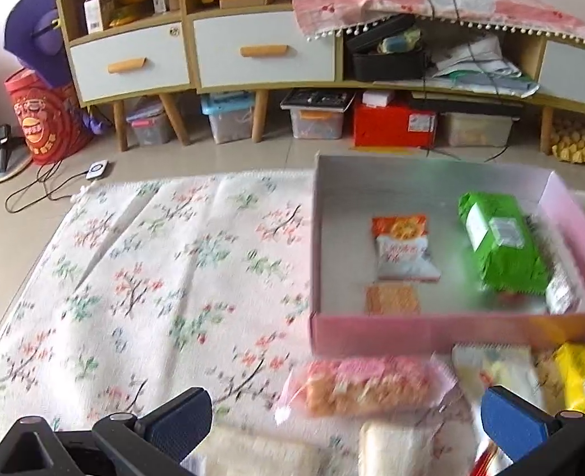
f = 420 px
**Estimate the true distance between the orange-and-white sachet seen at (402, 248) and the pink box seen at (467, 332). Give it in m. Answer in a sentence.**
The actual distance between the orange-and-white sachet seen at (402, 248) and the pink box seen at (467, 332) is close to 0.100 m.

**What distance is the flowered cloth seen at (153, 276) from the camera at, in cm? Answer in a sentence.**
The distance from the camera to the flowered cloth seen at (153, 276) is 34.6 cm.

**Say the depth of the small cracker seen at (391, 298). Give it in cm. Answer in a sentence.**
The small cracker seen at (391, 298) is at a depth of 27.7 cm.

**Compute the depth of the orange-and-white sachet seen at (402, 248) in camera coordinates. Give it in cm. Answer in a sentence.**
The distance from the camera to the orange-and-white sachet seen at (402, 248) is 32.8 cm.

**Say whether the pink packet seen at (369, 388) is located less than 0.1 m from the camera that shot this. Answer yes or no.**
no

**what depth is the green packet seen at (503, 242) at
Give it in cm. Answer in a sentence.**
In this image, the depth of the green packet seen at (503, 242) is roughly 28.4 cm.

